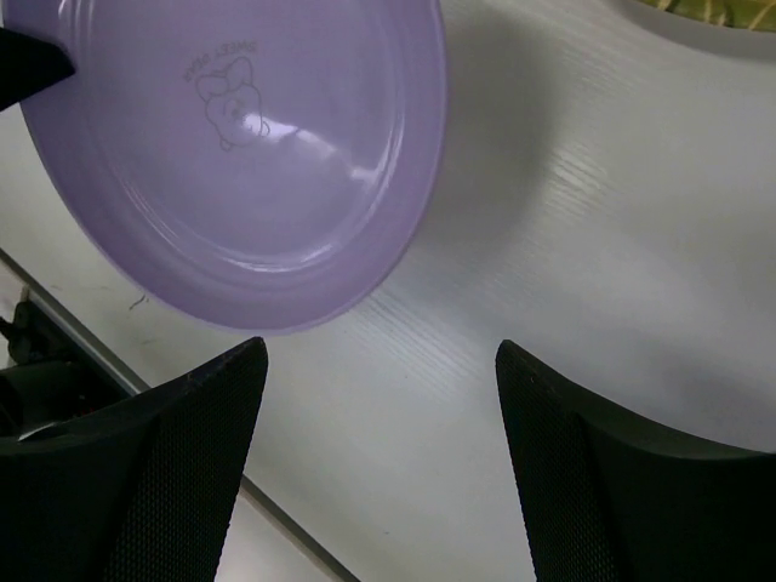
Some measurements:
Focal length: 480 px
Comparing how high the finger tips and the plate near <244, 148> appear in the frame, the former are lower.
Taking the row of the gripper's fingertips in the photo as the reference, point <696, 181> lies above it.
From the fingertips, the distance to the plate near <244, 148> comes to 12.3 cm.
